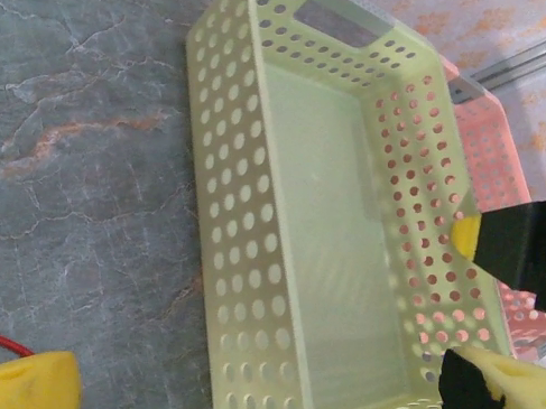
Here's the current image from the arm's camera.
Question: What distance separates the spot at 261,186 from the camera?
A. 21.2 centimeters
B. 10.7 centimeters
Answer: A.

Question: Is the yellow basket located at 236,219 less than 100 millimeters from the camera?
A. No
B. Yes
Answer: A.

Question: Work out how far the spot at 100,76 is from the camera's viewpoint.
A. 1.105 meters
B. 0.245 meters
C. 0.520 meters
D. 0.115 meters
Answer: B.

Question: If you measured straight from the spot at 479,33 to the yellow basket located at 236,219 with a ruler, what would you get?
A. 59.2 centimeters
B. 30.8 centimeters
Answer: A.

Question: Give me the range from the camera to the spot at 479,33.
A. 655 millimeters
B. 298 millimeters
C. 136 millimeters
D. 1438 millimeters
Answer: A.

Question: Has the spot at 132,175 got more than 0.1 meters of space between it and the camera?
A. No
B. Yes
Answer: B.

